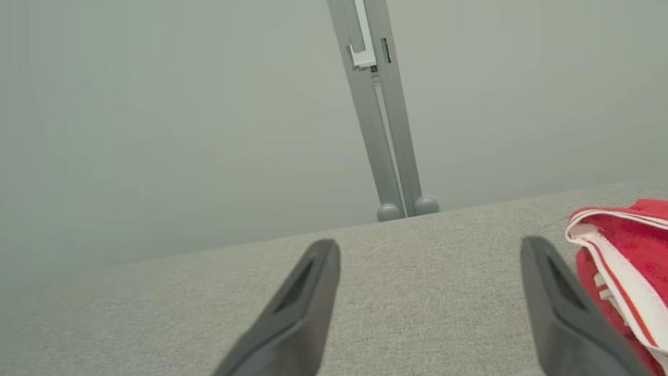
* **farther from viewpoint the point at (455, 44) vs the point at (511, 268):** the point at (455, 44)
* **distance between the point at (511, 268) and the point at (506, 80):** 405 mm
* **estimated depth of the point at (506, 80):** 658 mm
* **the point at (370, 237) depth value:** 455 mm
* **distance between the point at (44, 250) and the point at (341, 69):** 652 mm
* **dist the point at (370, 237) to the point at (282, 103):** 349 mm
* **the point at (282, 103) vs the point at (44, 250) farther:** the point at (44, 250)
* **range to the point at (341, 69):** 697 mm
